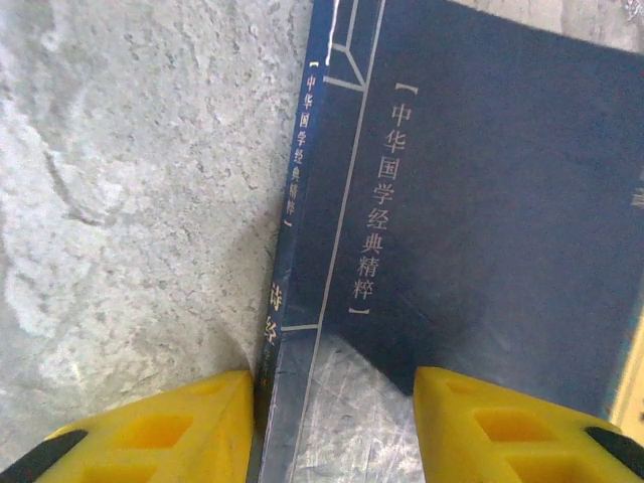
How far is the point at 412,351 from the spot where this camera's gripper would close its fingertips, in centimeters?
2.3

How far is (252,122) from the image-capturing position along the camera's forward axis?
0.074 meters

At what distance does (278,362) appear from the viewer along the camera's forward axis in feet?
0.272

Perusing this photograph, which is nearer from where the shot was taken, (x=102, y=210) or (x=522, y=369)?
(x=102, y=210)

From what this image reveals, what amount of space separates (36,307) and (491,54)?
0.103 meters

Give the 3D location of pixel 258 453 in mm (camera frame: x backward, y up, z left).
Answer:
(-89, -48, 14)

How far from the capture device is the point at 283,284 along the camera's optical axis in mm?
80

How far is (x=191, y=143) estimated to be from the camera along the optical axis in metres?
0.070

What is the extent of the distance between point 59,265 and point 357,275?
0.183 ft

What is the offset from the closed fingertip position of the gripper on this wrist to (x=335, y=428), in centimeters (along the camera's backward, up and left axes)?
(-0.4, -1.1, -0.2)

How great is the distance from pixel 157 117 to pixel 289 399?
6.3 cm

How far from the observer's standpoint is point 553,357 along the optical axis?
0.120 meters

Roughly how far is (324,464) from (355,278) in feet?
0.168

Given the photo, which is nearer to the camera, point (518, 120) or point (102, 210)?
point (102, 210)

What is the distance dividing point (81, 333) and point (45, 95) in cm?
4.1

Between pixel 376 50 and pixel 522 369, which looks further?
pixel 522 369

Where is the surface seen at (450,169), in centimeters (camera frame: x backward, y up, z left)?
(-8.9, 1.6, -3.0)

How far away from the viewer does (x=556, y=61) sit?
9.5 cm

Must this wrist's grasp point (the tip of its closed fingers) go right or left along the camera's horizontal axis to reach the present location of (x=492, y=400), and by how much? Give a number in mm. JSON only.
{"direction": "right", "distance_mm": 30}

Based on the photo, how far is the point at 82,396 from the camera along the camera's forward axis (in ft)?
0.245

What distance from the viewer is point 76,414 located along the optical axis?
75 mm

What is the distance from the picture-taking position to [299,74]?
75mm

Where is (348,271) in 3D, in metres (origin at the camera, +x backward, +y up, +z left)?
(-0.084, -0.006, -0.006)

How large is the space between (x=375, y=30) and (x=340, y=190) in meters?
0.030
